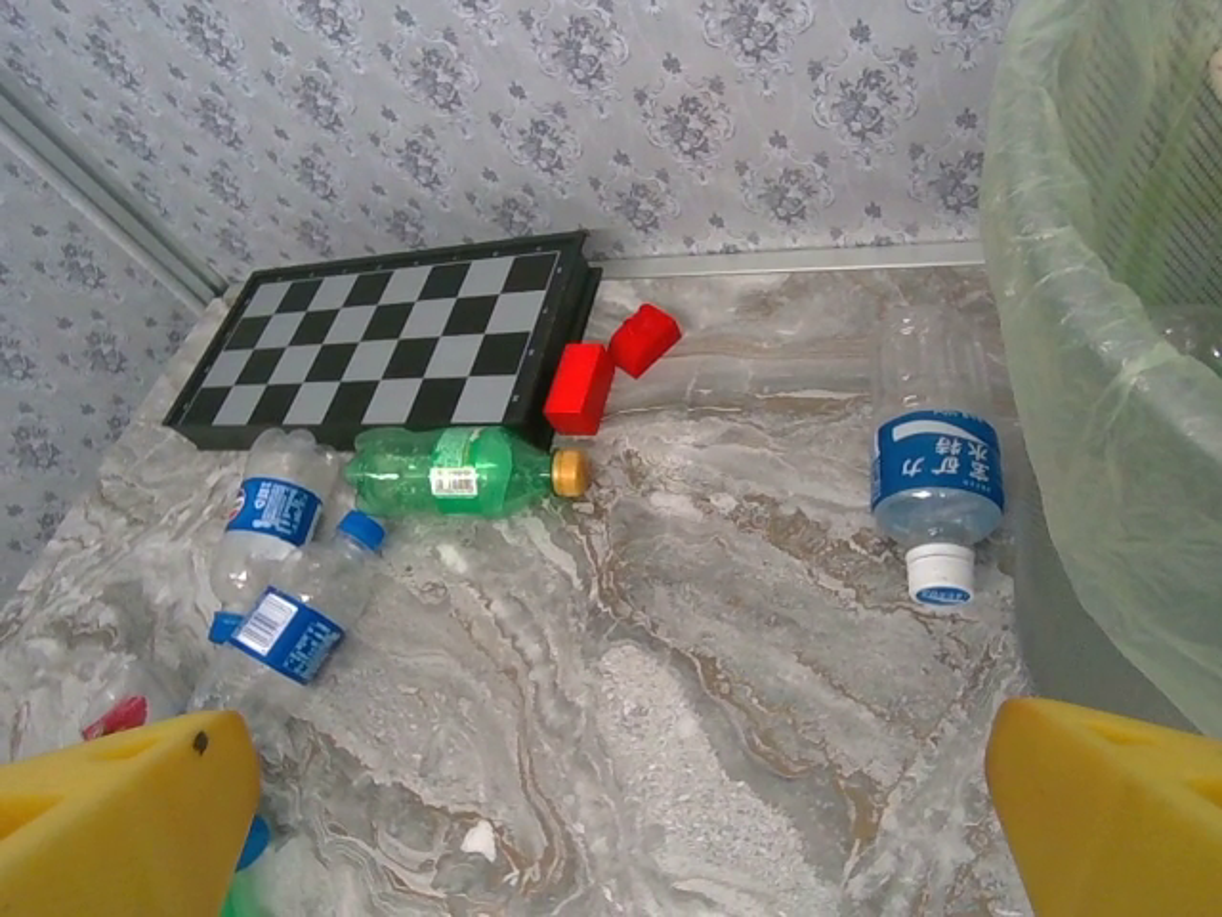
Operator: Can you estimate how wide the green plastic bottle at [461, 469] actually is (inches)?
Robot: 2 in
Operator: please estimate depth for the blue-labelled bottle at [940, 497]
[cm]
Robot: 36 cm
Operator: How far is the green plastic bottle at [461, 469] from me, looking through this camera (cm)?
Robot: 47 cm
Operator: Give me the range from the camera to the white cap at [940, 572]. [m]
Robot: 0.35 m
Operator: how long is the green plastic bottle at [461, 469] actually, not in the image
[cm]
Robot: 17 cm
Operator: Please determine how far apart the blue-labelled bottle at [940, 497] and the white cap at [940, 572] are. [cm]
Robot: 4 cm
